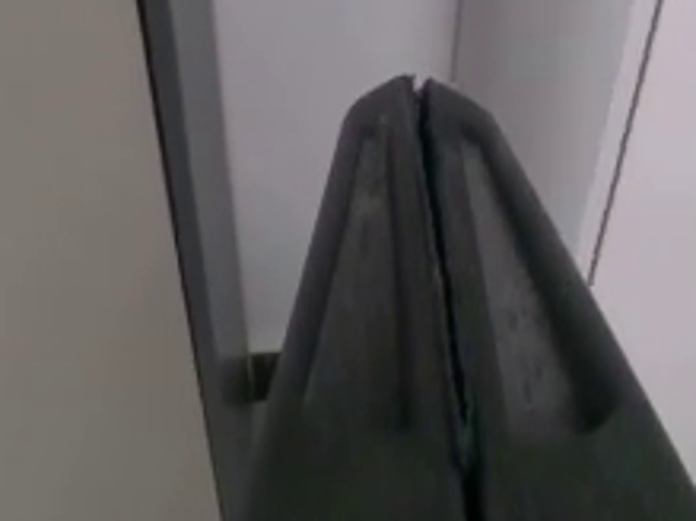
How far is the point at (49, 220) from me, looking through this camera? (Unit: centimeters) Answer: 42.4 cm
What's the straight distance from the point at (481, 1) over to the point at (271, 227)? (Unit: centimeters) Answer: 27.8 cm
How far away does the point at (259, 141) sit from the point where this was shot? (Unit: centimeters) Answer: 74.5 cm
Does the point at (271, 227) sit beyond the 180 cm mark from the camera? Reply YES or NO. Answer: NO
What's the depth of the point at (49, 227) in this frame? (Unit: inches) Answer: 16.7 in
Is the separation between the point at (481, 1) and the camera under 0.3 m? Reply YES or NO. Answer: NO
